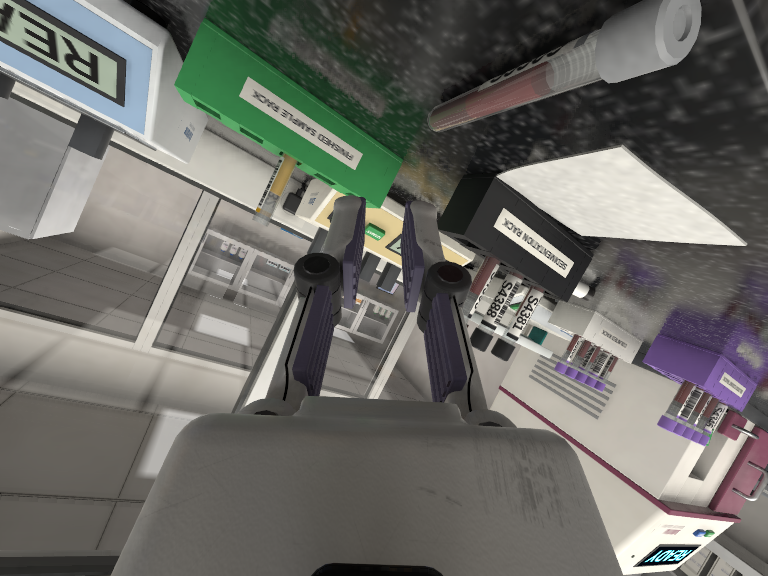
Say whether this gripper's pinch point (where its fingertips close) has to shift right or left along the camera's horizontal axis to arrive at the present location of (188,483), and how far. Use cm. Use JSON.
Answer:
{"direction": "left", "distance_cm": 2.9}

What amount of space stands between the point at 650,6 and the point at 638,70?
0.013 m

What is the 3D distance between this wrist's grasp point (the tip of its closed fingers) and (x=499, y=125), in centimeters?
8.6

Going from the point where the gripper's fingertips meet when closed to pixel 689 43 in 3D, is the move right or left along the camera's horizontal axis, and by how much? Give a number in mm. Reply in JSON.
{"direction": "right", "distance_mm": 73}

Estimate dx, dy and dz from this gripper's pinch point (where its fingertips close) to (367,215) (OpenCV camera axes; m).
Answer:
(-0.020, -0.070, 0.259)

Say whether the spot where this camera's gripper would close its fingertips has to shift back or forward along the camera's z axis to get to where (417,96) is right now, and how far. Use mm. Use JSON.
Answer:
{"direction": "forward", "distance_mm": 32}

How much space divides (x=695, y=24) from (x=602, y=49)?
1.8 centimetres

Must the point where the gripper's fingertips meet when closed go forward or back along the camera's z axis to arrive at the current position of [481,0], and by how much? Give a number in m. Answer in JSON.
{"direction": "back", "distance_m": 0.036}

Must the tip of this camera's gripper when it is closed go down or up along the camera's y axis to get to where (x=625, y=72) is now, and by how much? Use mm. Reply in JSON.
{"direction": "up", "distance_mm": 36}

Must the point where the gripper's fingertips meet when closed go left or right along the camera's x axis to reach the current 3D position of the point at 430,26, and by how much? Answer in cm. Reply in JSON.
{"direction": "right", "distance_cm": 1.8}

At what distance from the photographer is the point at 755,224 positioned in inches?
5.42

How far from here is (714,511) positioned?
726mm

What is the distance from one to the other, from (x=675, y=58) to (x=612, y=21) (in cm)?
1.8

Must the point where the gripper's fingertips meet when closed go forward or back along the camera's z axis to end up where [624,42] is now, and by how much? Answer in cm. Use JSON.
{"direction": "back", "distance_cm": 5.7}

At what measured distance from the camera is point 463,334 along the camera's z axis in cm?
8.8

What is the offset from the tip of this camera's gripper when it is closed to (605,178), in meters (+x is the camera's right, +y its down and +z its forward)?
(0.108, -0.034, 0.020)

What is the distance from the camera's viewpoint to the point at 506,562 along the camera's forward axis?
0.141 feet

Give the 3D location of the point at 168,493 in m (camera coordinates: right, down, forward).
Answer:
(-0.031, 0.030, 0.046)

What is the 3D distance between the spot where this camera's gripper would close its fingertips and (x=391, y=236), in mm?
292

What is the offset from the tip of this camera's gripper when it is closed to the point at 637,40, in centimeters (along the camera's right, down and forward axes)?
(6.0, -3.9, -6.0)
